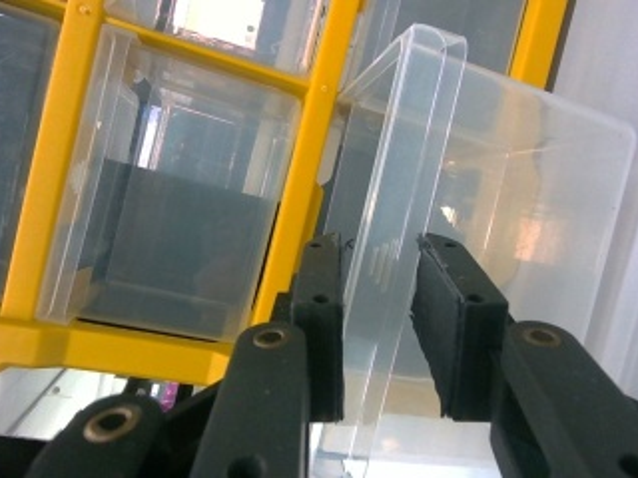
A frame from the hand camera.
Along the camera's viewing axis, the spot at (419, 295) is 9 cm out.
The distance from the spot at (419, 295) to the spot at (347, 112) is 12 cm.
Measured in 3D, the distance from the spot at (296, 52) to the spot at (621, 369) is 18 cm.
The camera depth at the spot at (0, 120) is 17 cm.
The spot at (411, 162) has a depth from the camera of 9 cm.
The image puts the spot at (238, 327) at a depth of 19 cm.
For the spot at (621, 369) versus the spot at (347, 112), the deeper object is the spot at (347, 112).
Along the camera's viewing axis, the spot at (296, 52) is 19 cm out.
